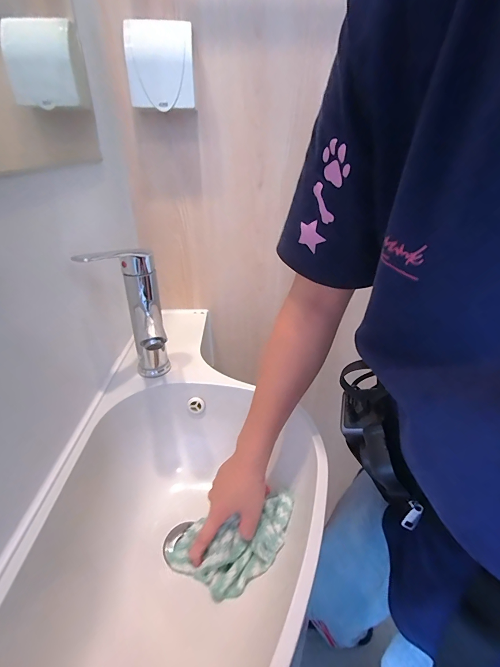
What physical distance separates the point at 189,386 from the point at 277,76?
51.4cm

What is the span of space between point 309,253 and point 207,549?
1.199 ft

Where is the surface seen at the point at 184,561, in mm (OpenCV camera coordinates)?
(-79, 276, 397)

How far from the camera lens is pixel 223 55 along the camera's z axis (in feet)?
1.66

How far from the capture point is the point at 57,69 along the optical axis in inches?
19.07

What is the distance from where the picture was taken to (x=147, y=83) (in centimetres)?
47.6

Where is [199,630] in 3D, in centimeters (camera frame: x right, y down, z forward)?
(-5.4, 31.2, 34.5)

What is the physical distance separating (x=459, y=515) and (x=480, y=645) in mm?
165

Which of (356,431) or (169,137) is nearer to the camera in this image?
(356,431)

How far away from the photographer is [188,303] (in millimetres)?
706

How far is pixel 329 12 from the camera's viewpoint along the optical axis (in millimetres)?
485

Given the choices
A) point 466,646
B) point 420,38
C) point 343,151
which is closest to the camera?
point 420,38

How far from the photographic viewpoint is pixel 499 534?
0.512 feet

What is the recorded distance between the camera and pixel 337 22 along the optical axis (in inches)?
19.24

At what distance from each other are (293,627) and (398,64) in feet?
1.21

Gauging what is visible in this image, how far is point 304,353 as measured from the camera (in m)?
0.35

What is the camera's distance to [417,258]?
19.0cm

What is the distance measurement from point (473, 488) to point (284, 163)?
0.57 meters

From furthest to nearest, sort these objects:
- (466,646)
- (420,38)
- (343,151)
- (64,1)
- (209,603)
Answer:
(64,1) > (209,603) > (466,646) > (343,151) > (420,38)

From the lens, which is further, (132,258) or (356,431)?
(132,258)

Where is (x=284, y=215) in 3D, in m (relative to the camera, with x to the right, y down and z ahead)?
(0.066, -0.223, 0.618)

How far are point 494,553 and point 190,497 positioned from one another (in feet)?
1.28

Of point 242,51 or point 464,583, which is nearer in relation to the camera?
point 464,583
